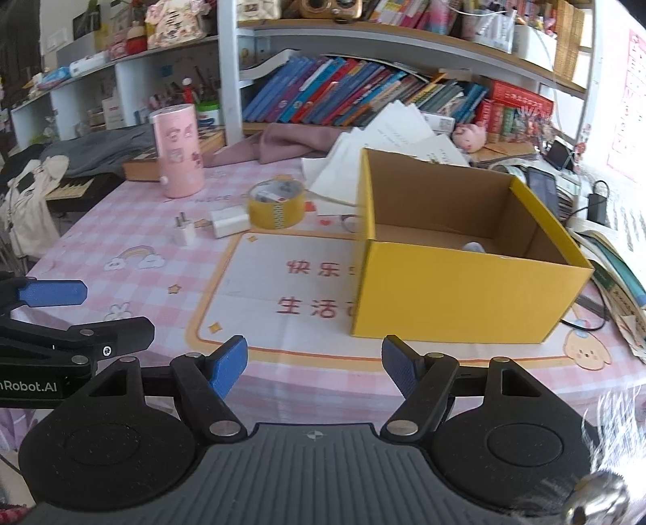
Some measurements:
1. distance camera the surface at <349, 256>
0.395 meters
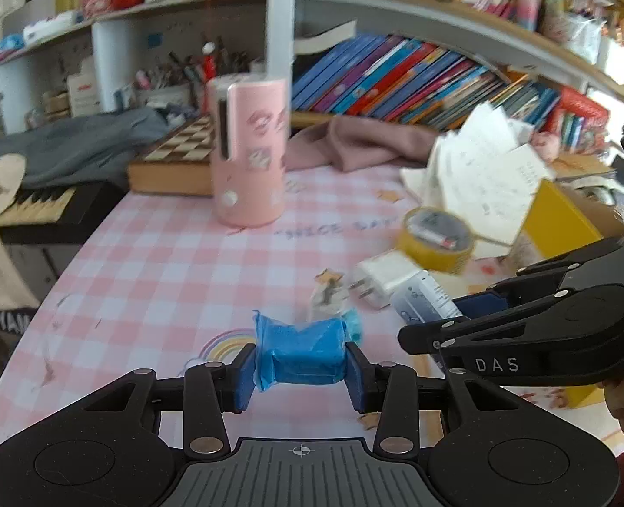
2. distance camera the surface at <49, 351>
0.212 meters
